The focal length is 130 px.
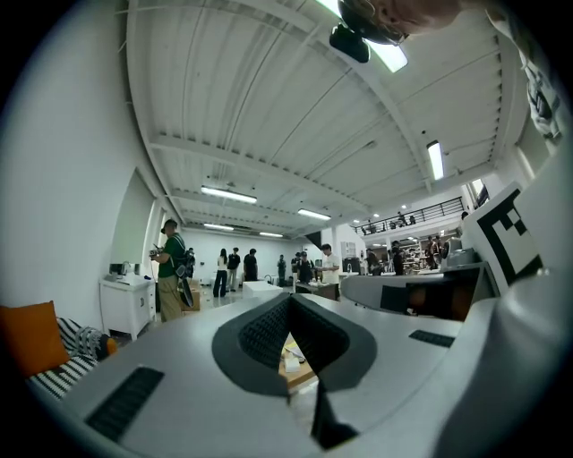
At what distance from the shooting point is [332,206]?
12.848 feet

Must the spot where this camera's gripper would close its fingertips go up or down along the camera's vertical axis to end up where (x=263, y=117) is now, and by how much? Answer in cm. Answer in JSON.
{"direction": "up", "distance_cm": 142.9}

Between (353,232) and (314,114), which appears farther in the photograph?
(353,232)

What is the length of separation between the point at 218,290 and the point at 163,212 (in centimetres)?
294.1

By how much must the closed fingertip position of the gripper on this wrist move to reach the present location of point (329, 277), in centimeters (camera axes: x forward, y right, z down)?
(259.6, 84.8, 101.7)

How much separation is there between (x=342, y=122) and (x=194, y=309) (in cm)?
437.4

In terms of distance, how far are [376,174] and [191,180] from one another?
395.7cm

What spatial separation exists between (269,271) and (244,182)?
3.770 m

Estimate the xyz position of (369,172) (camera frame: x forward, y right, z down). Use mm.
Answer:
(2357, 1607, -1102)

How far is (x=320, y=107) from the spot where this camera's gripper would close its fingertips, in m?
1.898

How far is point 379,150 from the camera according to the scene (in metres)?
1.797

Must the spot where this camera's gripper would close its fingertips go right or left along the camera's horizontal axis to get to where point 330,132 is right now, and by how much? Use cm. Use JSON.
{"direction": "right", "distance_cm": 57.8}

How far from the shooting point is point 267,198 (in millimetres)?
3509

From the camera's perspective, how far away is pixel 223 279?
13.288 ft

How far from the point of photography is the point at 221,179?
261.4 cm

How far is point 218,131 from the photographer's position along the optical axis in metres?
1.509

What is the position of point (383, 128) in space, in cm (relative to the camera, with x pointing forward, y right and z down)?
(138.8, 131.1, -137.1)

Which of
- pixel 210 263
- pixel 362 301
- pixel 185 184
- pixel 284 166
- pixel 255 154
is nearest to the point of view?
pixel 362 301

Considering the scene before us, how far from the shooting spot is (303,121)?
1.454m

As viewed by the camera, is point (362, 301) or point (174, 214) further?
point (174, 214)

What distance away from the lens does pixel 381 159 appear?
197.5cm

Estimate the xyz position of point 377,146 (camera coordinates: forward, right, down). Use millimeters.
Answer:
(1715, 1394, -1279)

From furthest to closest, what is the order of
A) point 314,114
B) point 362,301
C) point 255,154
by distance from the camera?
point 255,154 > point 314,114 > point 362,301

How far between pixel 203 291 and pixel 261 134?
500.2cm

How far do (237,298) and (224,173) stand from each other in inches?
141.75

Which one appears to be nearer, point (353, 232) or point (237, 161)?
point (237, 161)

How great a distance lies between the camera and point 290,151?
1991 mm
